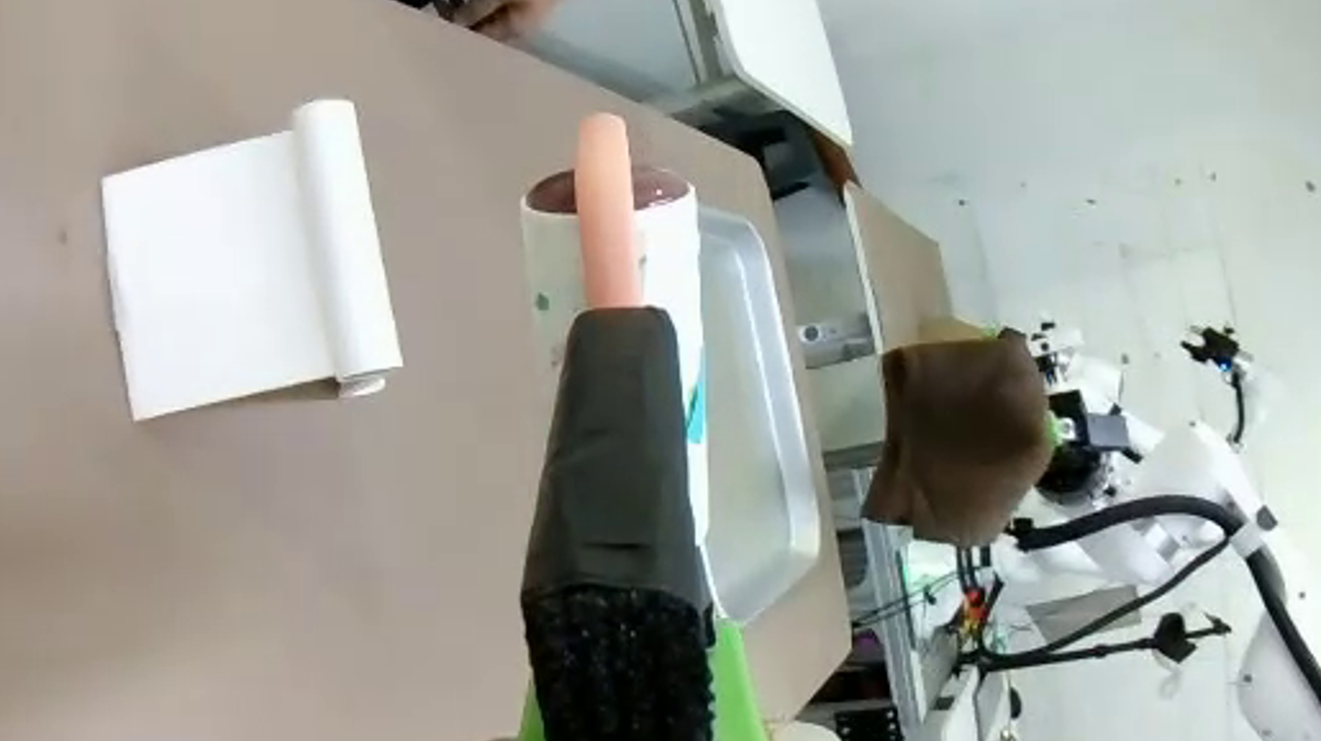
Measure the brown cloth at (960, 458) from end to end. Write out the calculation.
True size ≈ 14.8 cm
Edge pixels: (949, 541), (976, 340)
Size in the image = √((976 - 949)² + (541 - 340)²) = 203 px
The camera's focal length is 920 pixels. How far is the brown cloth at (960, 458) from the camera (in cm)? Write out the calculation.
Distance = focal length · true size / size in the image = 920 · 14.8 / 203 = 67.1 cm
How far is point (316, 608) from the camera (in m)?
0.404
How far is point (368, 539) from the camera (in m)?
0.439
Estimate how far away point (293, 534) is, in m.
0.400
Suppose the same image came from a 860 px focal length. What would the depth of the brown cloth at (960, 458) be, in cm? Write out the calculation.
Distance = focal length · true size / size in the image = 860 · 14.8 / 203 = 62.7 cm
